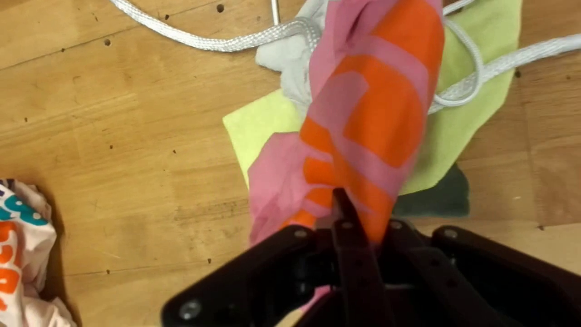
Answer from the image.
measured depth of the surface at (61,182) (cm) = 46.1
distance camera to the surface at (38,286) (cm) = 46.4
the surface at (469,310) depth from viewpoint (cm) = 7.6
